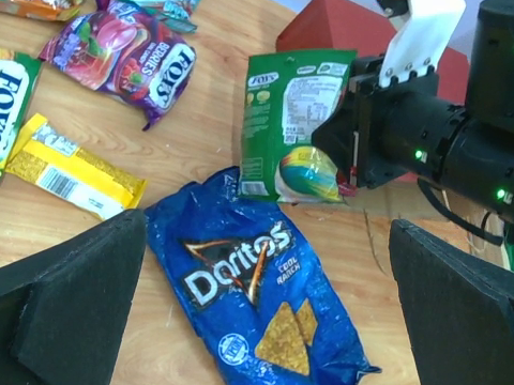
Query: Is the yellow bar at (69, 179) small enough across to fit a 13 cm opening? (Y/N)
Result: Y.
Query: how long is the thing, the yellow bar at (69, 179)
I need it in cm.
Result: 12.4
Query: How far back from the lens is the green packet at (293, 120) (cm)?
Result: 42.0
Query: Give the depth of the blue Doritos at (256, 302) relative to the camera. I need it in cm.
Result: 43.4
Query: Please tell me the depth of the yellow bar at (69, 179) as seen from the camera. I need it in cm.
Result: 38.8
